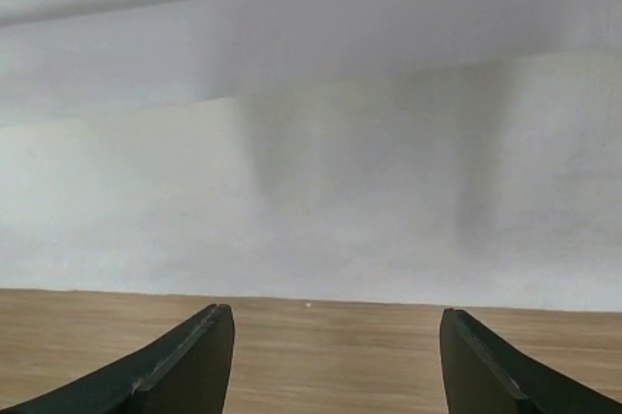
the folded white hem located at (313,178) depth estimate:
6.8 inches
the folded white hem located at (313,178) lateral offset from jaws:
left 0.3 inches
